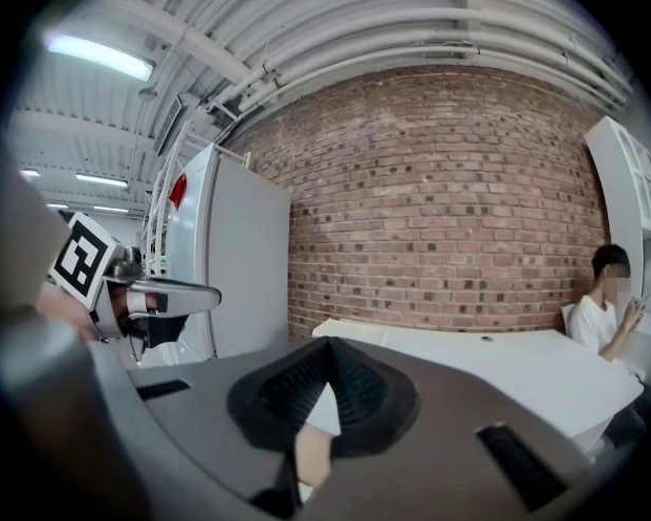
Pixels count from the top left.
- What's the camera depth reading for the spot at pixel (284, 272)?
(A) 0.95 m
(B) 0.45 m
(C) 1.97 m
- (A) 0.95 m
- camera to the spot at pixel (322, 222) distance pls
(A) 0.93 m
(B) 1.52 m
(C) 0.57 m
- (A) 0.93 m
- Say how far the spot at pixel (284, 272) is from the spot at pixel (279, 332).
(A) 1.19 m
(B) 0.67 m
(C) 0.37 m
- (C) 0.37 m
